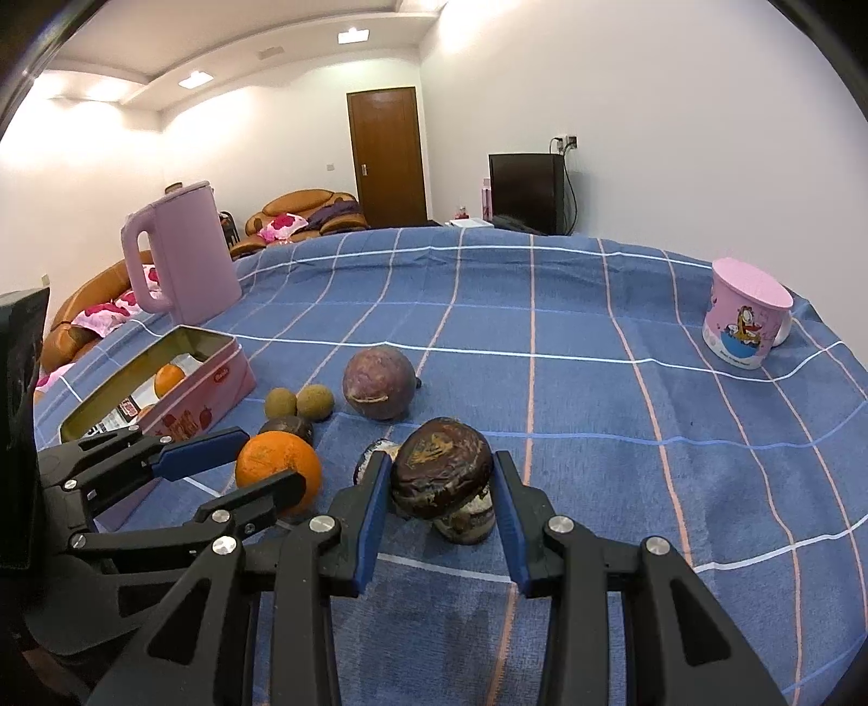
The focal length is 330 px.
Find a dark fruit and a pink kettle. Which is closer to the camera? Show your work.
Dark fruit: at (378, 376), depth ≈ 20.0 cm
Pink kettle: at (194, 265), depth ≈ 38.6 cm
Compare the depths: 20.0 < 38.6
Closer to the camera: dark fruit
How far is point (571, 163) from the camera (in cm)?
133.0
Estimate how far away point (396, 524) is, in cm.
15.8
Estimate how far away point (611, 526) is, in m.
0.141
